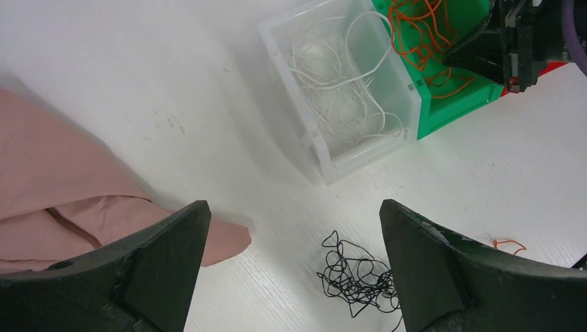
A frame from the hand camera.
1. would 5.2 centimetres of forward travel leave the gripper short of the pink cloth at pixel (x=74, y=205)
yes
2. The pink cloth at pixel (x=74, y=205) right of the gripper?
no
